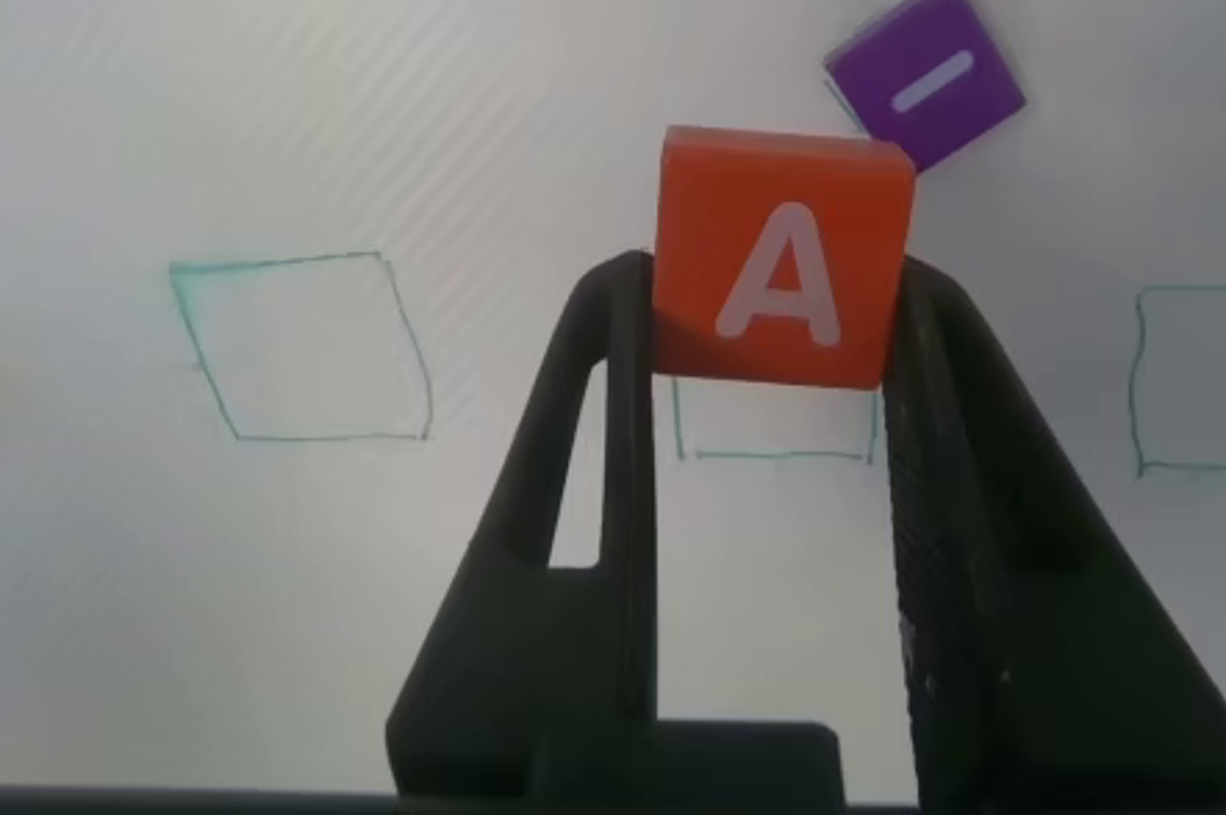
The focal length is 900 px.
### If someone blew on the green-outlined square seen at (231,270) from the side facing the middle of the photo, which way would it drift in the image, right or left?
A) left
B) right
A)

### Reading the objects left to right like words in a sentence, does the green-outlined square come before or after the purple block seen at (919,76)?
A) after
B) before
B)

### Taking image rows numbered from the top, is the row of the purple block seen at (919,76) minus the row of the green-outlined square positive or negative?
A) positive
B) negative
B)

